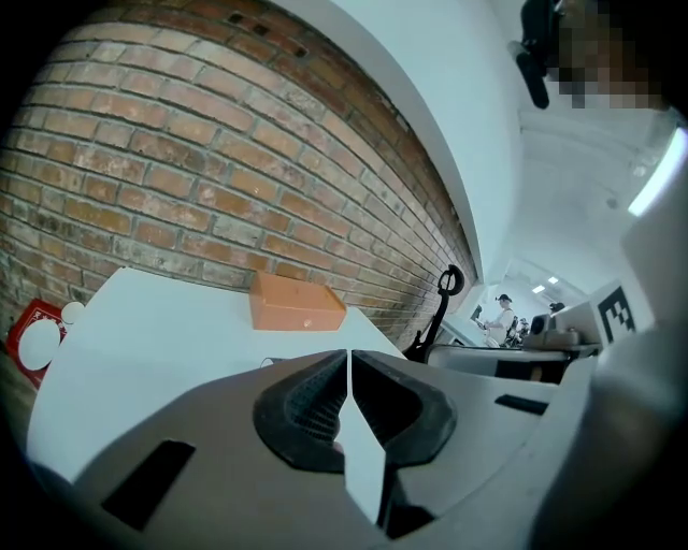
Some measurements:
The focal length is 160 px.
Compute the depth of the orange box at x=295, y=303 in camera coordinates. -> about 14.3 in
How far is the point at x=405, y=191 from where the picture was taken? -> about 21.8 in
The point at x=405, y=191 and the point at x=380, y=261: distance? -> about 11.4 in
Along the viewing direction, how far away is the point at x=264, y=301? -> about 11.9 in
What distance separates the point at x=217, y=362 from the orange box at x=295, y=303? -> about 7.8 in
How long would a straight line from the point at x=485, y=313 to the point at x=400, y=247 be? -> about 163.7 in
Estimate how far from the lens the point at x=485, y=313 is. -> about 125.8 in
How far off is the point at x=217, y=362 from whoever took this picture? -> about 8.0 in
